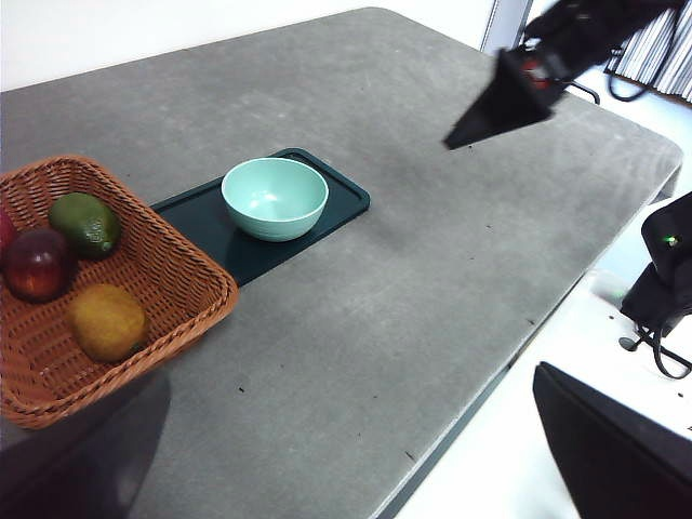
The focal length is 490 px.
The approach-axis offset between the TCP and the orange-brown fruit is 0.26 m.
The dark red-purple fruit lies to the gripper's left.
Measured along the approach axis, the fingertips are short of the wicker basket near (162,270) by 0.35 m.
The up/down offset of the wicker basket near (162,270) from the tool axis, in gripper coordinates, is 0.11 m down.
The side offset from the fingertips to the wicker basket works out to 0.19 m left.
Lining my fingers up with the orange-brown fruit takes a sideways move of 0.21 m left.
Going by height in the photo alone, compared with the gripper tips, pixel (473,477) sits lower.
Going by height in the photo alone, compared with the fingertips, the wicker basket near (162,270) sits higher.
